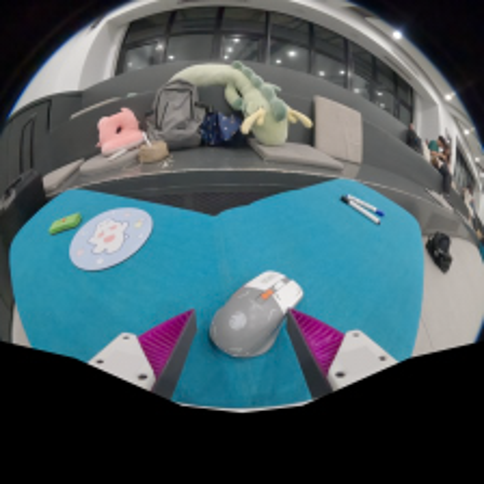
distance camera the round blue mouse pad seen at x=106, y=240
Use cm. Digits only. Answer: 29.1
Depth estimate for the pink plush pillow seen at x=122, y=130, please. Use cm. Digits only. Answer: 80.9
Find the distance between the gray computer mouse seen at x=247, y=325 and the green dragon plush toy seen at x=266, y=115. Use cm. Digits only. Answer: 92.8
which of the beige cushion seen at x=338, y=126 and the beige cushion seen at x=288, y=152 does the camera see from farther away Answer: beige cushion seen at x=338, y=126
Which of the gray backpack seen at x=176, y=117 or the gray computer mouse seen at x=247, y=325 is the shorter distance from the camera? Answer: gray computer mouse
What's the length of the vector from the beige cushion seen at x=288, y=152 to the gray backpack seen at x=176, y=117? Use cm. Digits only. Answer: 62.3
